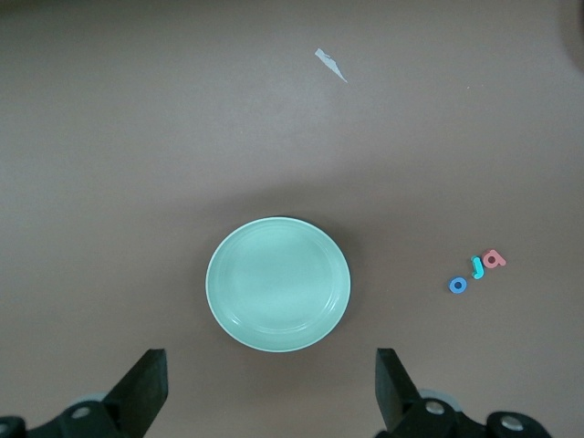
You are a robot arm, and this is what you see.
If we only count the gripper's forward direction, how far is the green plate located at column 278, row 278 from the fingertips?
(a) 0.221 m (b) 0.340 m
(b) 0.340 m
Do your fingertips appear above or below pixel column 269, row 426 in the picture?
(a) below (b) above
(b) above
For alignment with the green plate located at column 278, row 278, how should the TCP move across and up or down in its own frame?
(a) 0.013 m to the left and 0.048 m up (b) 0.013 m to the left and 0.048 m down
(b) 0.013 m to the left and 0.048 m down
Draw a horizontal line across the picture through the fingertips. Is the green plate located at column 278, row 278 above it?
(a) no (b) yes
(b) yes
